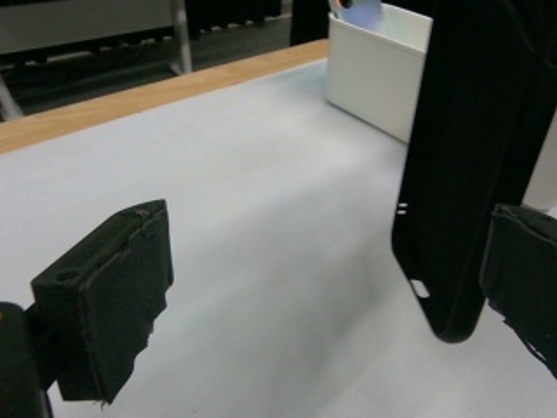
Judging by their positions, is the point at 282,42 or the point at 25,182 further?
the point at 282,42

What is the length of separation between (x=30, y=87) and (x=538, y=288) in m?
2.07

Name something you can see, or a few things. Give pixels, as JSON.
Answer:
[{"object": "case", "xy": [470, 157]}]

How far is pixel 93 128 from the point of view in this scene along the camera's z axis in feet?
1.25

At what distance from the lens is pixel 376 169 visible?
0.35 m

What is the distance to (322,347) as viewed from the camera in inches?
8.74

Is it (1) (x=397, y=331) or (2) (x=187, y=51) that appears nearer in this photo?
(1) (x=397, y=331)

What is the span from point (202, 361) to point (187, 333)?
0.82 inches

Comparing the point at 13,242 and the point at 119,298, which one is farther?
the point at 13,242

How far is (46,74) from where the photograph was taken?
5.957ft

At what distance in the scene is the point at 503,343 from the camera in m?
0.23

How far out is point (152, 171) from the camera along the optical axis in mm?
336

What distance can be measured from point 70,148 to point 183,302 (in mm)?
209

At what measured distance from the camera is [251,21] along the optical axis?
2456 mm

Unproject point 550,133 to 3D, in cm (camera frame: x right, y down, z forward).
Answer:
(20.6, -5.7, 27.6)

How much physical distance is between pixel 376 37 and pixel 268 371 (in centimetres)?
30.3

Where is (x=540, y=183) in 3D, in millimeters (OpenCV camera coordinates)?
(215, -21, 301)

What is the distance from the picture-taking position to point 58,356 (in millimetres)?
66
